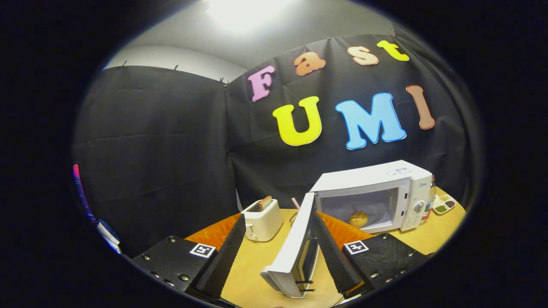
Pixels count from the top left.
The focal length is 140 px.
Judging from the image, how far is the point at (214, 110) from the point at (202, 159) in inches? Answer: 18.4 inches
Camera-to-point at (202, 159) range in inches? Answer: 33.2 inches
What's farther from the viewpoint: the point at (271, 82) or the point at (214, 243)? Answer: The point at (271, 82)
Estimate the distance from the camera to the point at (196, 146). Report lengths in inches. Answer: 32.1 inches
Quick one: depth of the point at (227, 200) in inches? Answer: 37.2 inches
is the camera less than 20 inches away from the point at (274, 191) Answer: No
